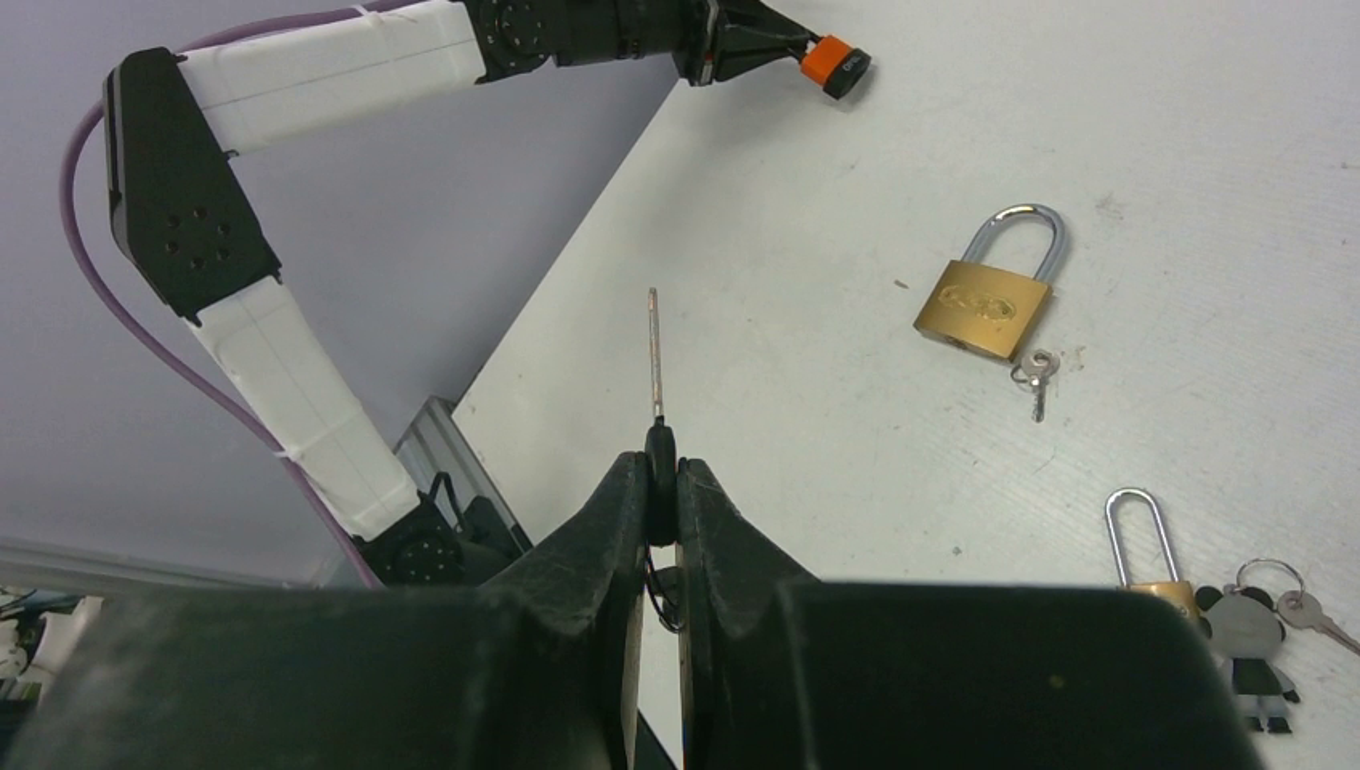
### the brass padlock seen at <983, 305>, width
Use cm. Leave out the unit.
6.0

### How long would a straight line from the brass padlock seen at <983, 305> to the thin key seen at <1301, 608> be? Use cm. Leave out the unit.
20.7

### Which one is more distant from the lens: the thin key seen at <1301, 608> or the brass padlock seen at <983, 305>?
brass padlock

